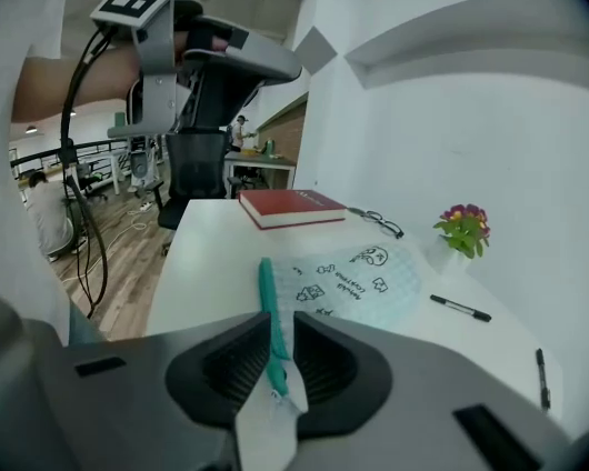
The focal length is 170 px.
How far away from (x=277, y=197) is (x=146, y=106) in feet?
1.143

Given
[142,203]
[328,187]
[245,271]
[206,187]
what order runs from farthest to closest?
[142,203]
[206,187]
[328,187]
[245,271]

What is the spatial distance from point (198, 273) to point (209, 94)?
0.212 m

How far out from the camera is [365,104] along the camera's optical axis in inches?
29.59

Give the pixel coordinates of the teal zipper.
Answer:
(267, 297)

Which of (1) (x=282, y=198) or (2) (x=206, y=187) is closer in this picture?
(1) (x=282, y=198)

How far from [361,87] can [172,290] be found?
116.0 centimetres

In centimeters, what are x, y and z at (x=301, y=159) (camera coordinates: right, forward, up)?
(6.0, 116.0, 55.6)

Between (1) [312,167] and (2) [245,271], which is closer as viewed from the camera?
(2) [245,271]

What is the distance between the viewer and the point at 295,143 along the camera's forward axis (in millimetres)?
1877

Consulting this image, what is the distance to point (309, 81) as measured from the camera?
1074 mm

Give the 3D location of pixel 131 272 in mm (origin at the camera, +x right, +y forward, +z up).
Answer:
(-1330, 1012, -330)

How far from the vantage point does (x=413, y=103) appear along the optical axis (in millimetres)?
494

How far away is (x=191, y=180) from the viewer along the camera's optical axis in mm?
1166

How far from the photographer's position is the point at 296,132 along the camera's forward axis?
183.0 centimetres

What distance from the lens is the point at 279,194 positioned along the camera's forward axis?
439 millimetres

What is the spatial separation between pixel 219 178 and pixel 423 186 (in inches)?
53.64

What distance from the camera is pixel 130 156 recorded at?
183.0 cm
